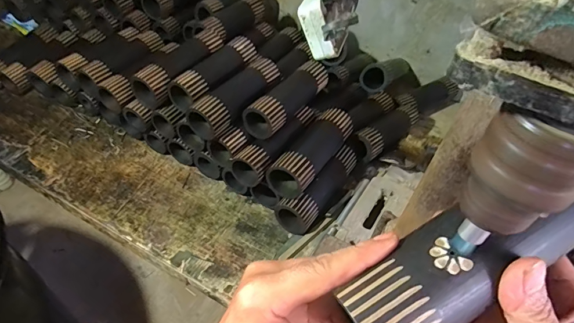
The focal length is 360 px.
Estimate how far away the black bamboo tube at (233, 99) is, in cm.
57.2
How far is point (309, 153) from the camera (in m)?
0.545
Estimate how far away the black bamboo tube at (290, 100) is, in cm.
58.4
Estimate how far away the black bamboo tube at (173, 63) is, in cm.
61.0
